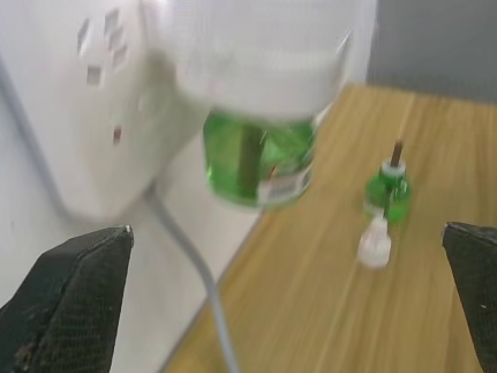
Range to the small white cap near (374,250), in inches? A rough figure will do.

about 14 in

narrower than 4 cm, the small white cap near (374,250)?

yes

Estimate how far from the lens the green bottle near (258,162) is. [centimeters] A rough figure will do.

about 17 cm

